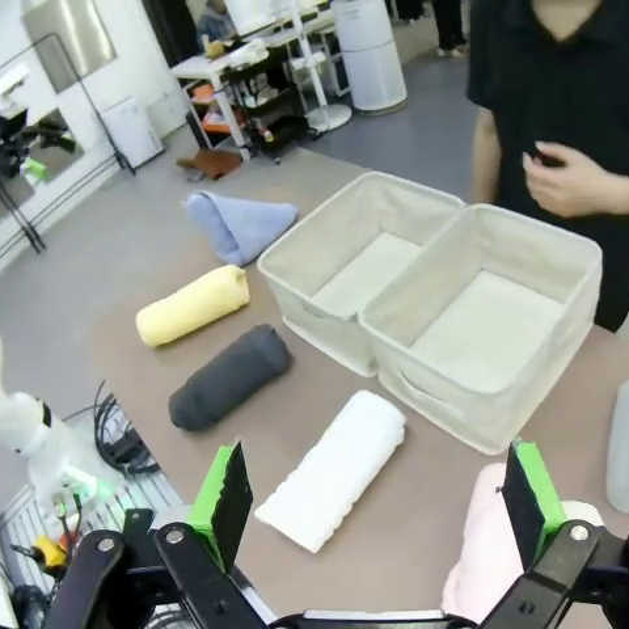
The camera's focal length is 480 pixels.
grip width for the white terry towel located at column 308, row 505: 8.2 cm
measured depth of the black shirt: 51.4 cm
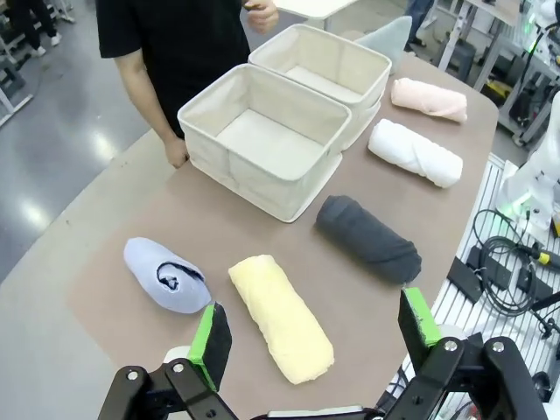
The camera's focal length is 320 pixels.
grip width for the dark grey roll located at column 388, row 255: 7.6 cm
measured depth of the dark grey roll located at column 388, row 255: 51.7 cm
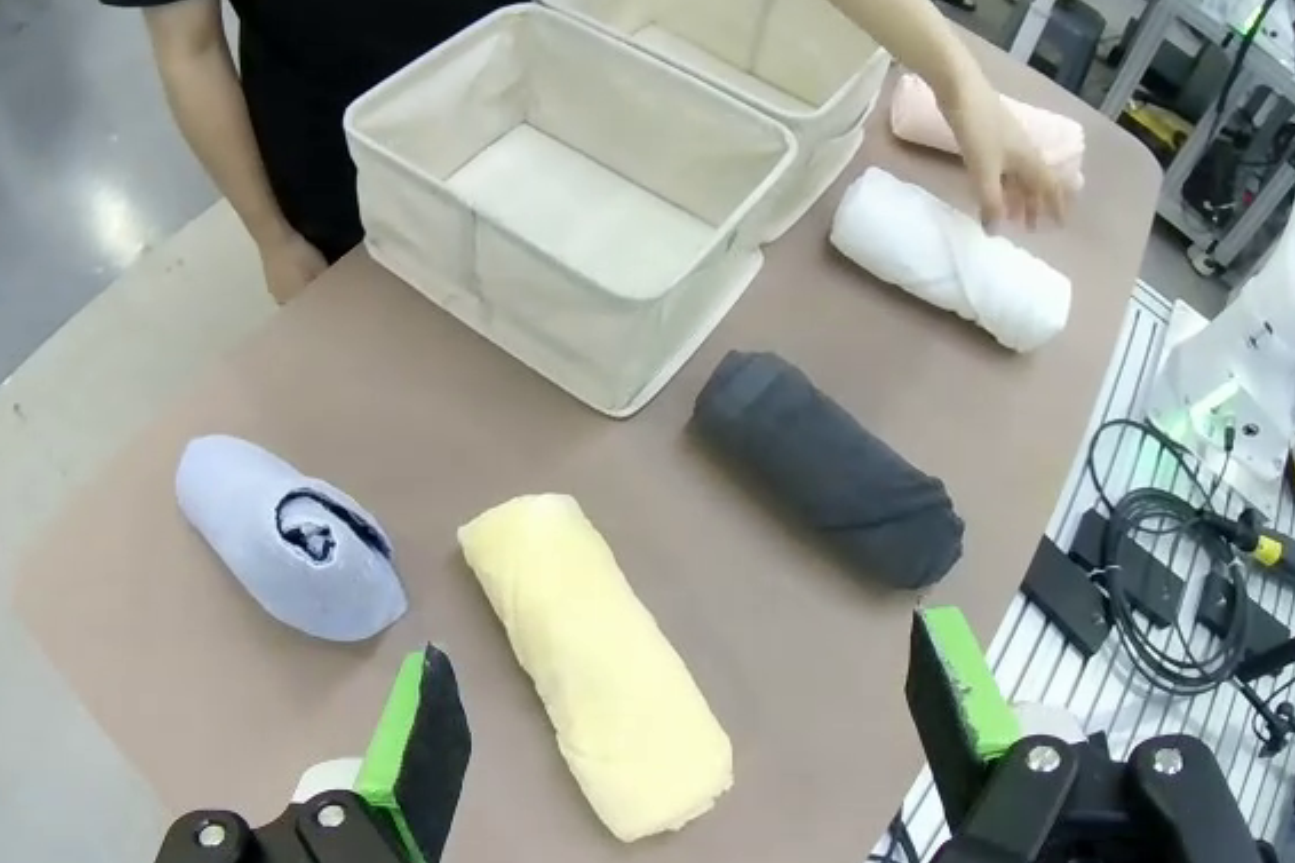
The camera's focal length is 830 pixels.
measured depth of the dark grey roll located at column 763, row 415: 54.7 cm
